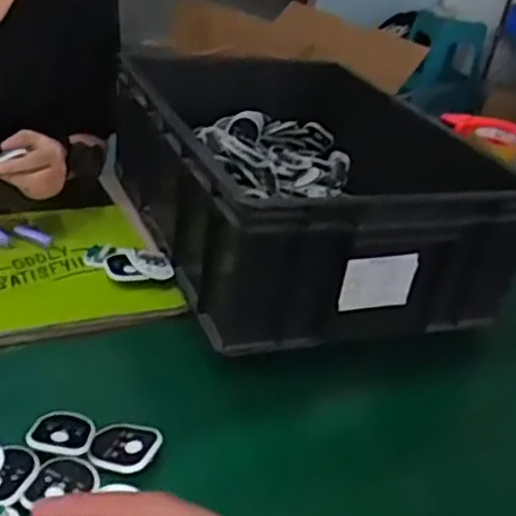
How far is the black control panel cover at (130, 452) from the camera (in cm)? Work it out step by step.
Edge pixels: (88, 449), (160, 448)
Physical size ≈ 5.7 cm
Apparent size = √((160 − 88)² + (449 − 448)²) = 72 px
Focal length ≈ 730 px
Distance from the camera = focal length × physical size ÷ apparent size = 730 × 5.7 ÷ 72 = 57.8 cm
